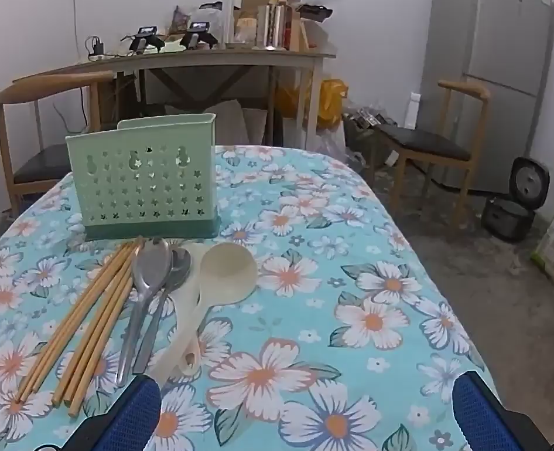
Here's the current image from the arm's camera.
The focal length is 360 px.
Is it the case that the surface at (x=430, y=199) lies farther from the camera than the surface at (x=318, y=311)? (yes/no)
yes
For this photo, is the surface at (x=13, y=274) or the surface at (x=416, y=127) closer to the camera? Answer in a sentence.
Of the surface at (x=13, y=274) and the surface at (x=416, y=127), nearest the camera position is the surface at (x=13, y=274).
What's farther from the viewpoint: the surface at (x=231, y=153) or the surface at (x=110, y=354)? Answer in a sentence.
Depth comparison of the surface at (x=231, y=153) and the surface at (x=110, y=354): the farther is the surface at (x=231, y=153).
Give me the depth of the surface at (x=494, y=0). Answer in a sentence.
Along the camera's viewing axis, the surface at (x=494, y=0) is 150.0 centimeters out.
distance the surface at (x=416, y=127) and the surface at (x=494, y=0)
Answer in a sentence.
The straight-line distance between the surface at (x=416, y=127) and the surface at (x=494, y=0) is 108.8 centimeters.
